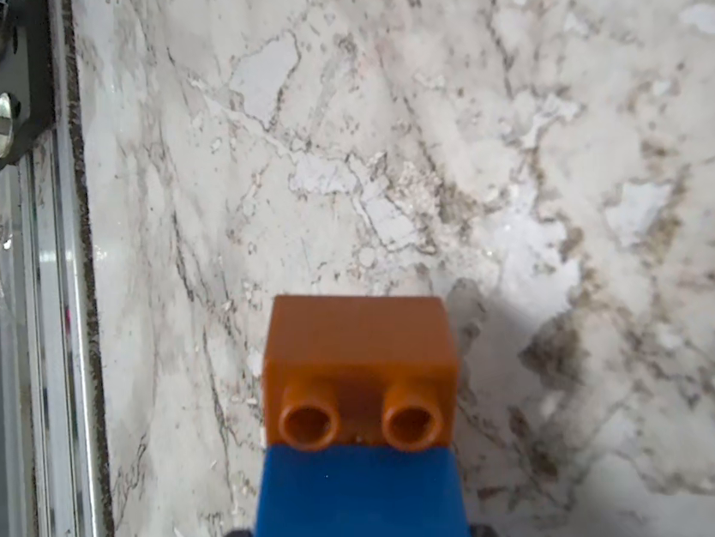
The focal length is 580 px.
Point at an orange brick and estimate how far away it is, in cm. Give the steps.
Location: (360, 372)
Opposite edges: (263, 372), (458, 374)
Size in the image = sqrt((458 - 263)^2 + (374 - 372)^2) = 195 px
True size: about 3.1 cm
Depth = focal length * true size / size in the image = 580 * 3.1 / 195 = 9.2 cm
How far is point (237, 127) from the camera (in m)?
0.174
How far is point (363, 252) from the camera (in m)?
0.137
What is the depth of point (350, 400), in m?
0.093
